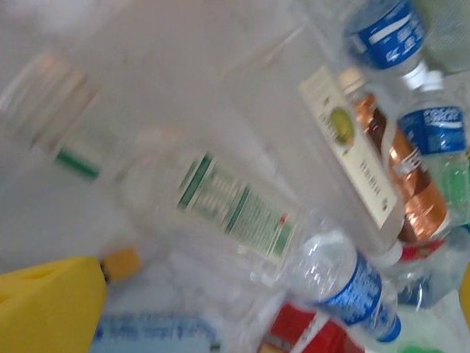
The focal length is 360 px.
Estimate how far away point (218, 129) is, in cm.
24.8
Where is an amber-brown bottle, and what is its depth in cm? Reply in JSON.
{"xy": [425, 206], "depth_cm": 30.7}
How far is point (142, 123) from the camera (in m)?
0.214
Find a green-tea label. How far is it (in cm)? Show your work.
Pixel: (215, 195)
Edge pixels: (224, 232), (250, 186)
Apparent size = √((250 − 224)² + (232 − 186)²) = 53 px
True size ≈ 2.7 cm
Distance = focal length × true size ÷ apparent size = 360 × 2.7 ÷ 53 = 18.3 cm
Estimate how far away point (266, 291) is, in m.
0.261
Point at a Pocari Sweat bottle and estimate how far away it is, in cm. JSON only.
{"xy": [434, 124], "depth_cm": 35.6}
